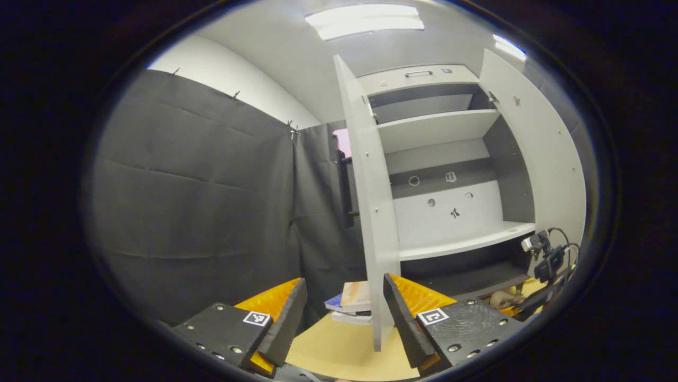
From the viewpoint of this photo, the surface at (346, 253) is 1065 millimeters away.
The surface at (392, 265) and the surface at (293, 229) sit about 929 millimeters from each other.
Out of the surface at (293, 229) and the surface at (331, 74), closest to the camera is the surface at (293, 229).
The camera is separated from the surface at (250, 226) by 864 millimeters.
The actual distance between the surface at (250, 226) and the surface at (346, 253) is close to 642 millimeters.
